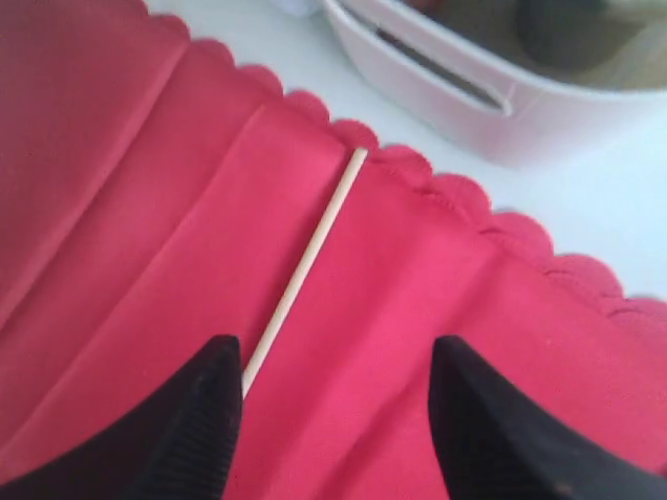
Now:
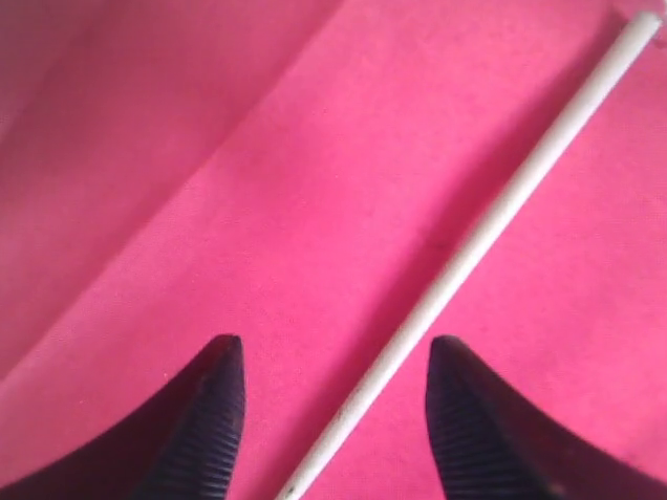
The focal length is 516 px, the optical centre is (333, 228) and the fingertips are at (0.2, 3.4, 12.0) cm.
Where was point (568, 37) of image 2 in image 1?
[330, 163]
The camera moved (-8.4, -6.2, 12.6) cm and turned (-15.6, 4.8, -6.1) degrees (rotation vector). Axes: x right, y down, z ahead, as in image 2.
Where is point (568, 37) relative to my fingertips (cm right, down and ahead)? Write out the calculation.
Same point in image 1: (330, 163)
Lens distortion: small
With the camera's turn undone = (330, 163) rotated by (15.6, -4.8, 6.1) degrees = (300, 9)
Shift in x = 300 - 568 = -268 px
Pixels from centre = 300 - 333 = -33 px
Depth = (focal length * move right - pixels from centre * move ahead) / shift = (516 * (-8.4) - (-33) * 12.6) / (-268) = (-4334.4 - (-415.8)) / (-268) = -3918.6 / (-268) = 14.6 cm
Right of the camera = (x - centre x) * depth / focal length = (568 - 333) * 14.6 / 516 = 6.6 cm
Down from the camera = (y - centre y) * depth / focal length = (37 - 228) * 14.6 / 516 = -5.4 cm
From the fingertips = (right, down, depth) - fingertips = (6.6, -5.4, 14.6) - (0.2, 3.4, 12.0) = (6.4, -8.8, 2.6) cm
Is that point where the fingertips would close? no
